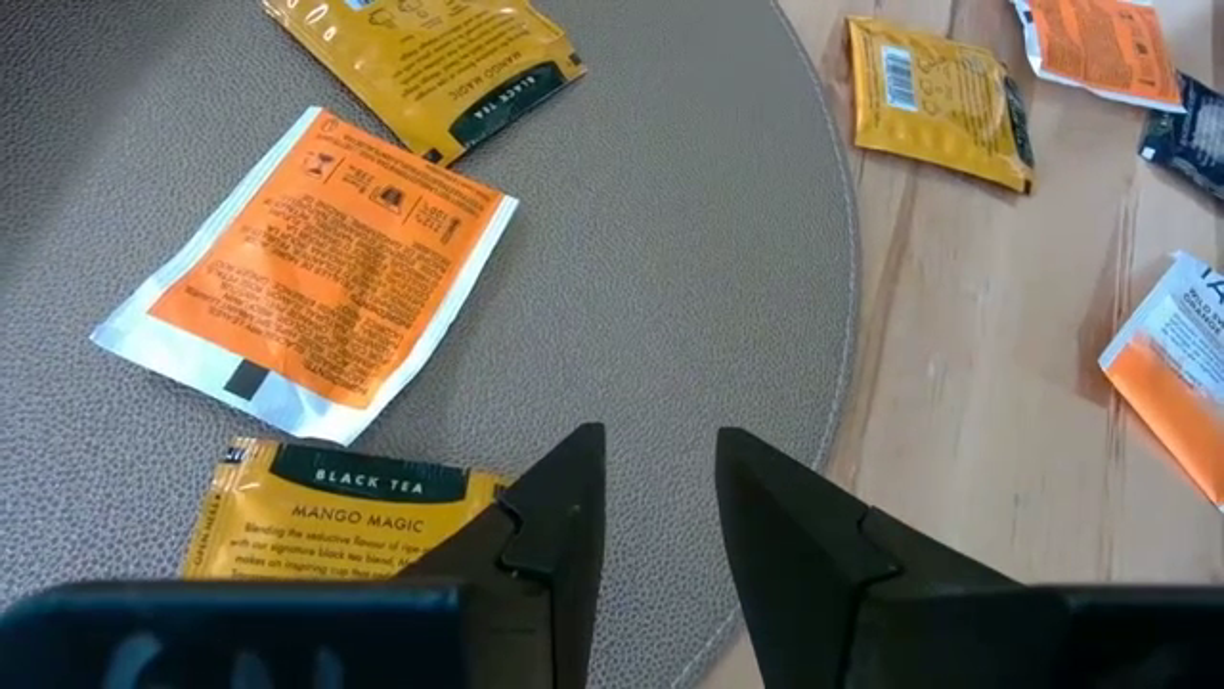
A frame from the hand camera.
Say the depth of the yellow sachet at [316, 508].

12.4cm

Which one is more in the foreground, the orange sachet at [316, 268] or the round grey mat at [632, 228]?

The orange sachet

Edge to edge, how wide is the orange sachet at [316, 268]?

6.0cm

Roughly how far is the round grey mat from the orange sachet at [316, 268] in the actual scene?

8.5cm

